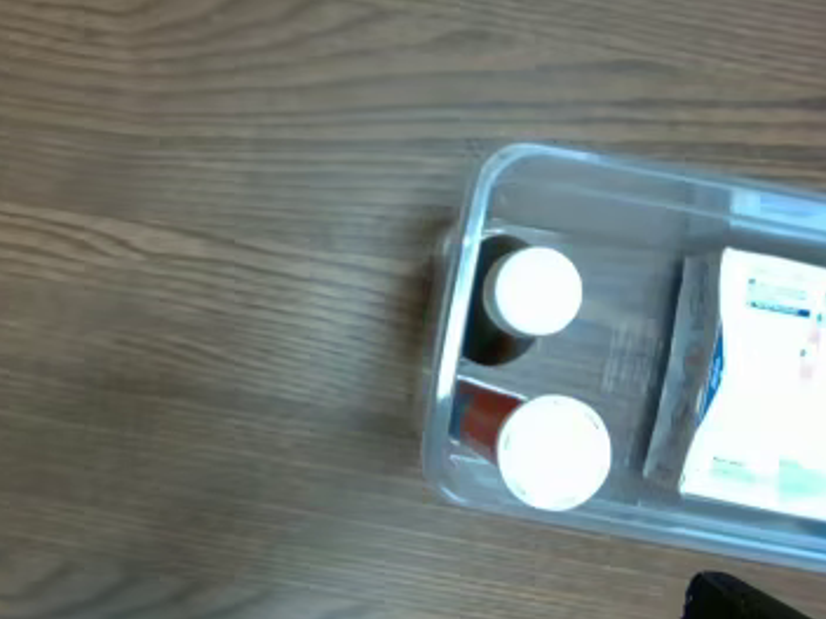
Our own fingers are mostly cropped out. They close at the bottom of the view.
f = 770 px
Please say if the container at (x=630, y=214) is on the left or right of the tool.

right

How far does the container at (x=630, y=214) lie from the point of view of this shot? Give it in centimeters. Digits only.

37.2

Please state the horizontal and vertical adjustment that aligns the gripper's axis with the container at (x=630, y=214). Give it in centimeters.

right: 15.5, down: 4.0

